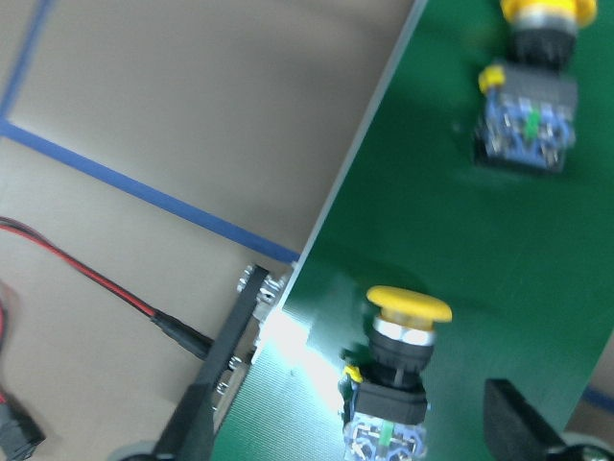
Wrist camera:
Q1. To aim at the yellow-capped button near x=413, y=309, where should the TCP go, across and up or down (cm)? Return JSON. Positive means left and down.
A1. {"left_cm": -4, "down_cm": -2}

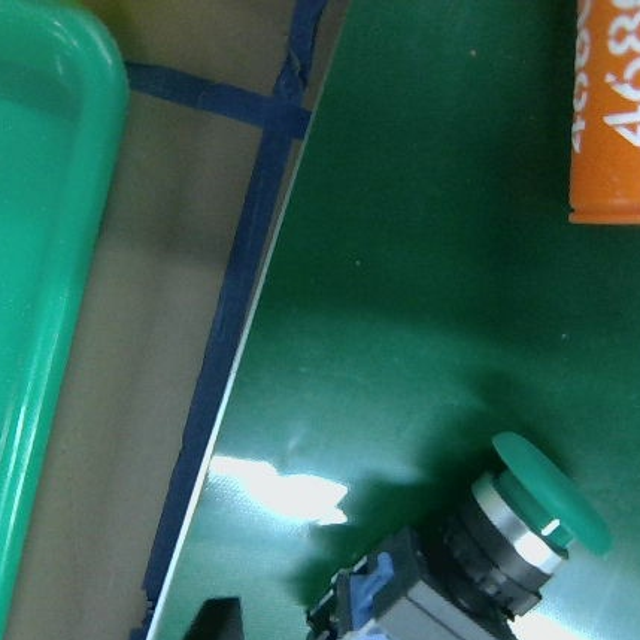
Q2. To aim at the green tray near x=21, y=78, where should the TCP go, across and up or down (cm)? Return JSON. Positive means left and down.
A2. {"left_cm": 13, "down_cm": -14}

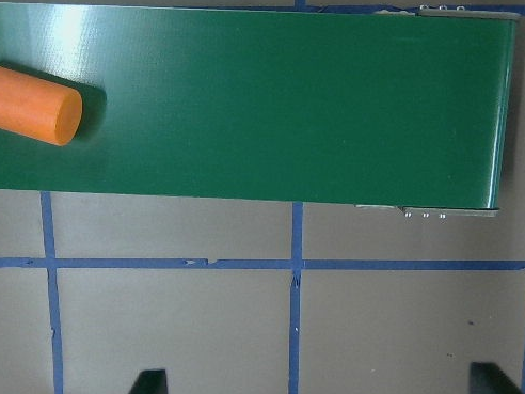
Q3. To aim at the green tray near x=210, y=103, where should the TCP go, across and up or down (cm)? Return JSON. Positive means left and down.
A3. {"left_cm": 7, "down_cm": -11}

